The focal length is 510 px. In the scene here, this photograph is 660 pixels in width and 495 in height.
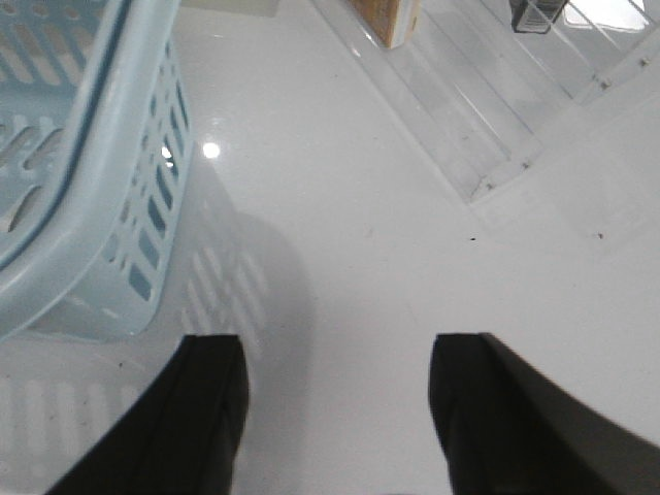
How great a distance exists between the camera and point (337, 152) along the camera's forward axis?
37.4cm

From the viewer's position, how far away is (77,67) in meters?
0.344

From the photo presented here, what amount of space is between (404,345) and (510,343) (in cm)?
6.8

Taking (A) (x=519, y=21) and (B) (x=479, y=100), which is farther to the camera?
(B) (x=479, y=100)

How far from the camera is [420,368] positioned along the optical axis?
0.318 m

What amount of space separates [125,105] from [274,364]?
0.643 feet

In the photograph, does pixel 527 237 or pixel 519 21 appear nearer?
pixel 519 21

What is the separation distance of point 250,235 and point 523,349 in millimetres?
193

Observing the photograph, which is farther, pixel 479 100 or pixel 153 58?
pixel 479 100

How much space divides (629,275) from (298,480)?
0.251 m

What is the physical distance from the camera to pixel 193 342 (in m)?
0.108

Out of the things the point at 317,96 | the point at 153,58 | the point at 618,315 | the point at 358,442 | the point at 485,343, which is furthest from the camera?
the point at 317,96

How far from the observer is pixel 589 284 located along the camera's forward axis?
13.37 inches

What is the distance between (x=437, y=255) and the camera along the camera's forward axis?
0.346 meters

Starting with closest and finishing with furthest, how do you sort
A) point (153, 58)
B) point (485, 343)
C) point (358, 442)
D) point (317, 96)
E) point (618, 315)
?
point (485, 343) → point (153, 58) → point (358, 442) → point (618, 315) → point (317, 96)

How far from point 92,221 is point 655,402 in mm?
332

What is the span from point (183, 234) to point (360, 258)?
12.3 cm

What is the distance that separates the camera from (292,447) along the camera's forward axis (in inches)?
11.85

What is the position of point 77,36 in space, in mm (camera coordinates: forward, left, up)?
(319, 155, 124)

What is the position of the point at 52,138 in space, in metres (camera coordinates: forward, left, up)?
(0.368, 0.197, 0.070)

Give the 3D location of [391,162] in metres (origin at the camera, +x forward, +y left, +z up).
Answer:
(0.372, -0.047, 0.054)

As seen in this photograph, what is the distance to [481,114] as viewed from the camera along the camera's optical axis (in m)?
0.388

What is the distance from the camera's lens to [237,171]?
1.205ft
